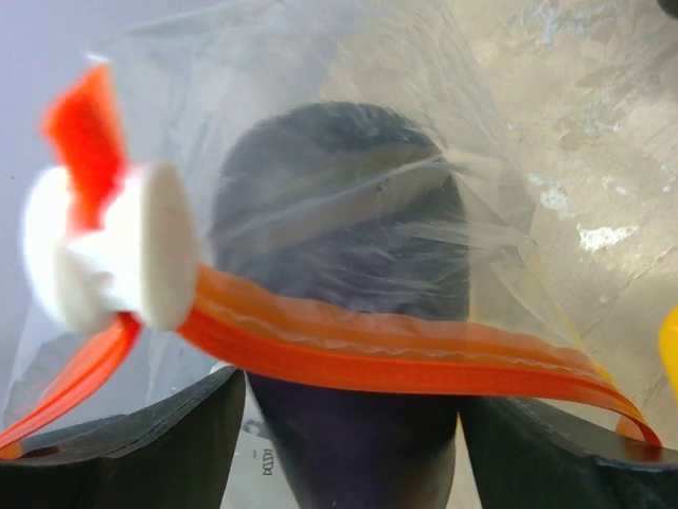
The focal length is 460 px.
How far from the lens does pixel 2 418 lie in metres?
0.497

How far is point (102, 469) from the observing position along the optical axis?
2.63 inches

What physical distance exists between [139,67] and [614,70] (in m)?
0.369

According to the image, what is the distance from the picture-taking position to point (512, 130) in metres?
0.303

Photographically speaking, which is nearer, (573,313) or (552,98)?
(573,313)

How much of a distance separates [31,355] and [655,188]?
560mm

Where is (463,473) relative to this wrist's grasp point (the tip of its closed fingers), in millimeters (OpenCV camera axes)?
(76, 101, 139)

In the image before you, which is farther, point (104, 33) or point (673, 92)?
point (104, 33)

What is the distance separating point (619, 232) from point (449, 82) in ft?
0.559

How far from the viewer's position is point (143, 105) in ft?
1.349

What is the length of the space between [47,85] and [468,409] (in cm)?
41.6

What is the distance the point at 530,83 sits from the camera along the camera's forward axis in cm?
29.9

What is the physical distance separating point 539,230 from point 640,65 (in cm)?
10.5

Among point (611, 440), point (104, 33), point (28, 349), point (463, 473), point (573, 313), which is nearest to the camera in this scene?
point (611, 440)

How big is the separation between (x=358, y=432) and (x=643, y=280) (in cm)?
19.7

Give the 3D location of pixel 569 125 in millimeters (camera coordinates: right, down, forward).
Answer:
(140, -78, 274)

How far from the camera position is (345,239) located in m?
0.109

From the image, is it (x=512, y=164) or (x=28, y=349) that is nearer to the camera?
(x=512, y=164)

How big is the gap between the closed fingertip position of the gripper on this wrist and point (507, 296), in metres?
0.162

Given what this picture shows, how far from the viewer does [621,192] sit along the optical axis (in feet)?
0.807

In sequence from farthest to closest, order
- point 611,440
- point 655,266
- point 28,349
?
1. point 28,349
2. point 655,266
3. point 611,440

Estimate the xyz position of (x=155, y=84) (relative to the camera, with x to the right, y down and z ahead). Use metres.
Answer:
(-0.163, -0.151, 0.413)

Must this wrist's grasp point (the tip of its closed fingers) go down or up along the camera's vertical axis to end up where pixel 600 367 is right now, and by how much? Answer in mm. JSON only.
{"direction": "down", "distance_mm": 21}

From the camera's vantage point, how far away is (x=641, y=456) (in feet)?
0.213

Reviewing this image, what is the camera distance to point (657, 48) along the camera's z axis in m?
0.245

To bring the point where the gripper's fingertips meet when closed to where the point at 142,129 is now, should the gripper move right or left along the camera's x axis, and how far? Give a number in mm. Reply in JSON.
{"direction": "left", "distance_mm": 176}

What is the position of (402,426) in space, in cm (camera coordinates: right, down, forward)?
(1.5, 4.2, 11.1)
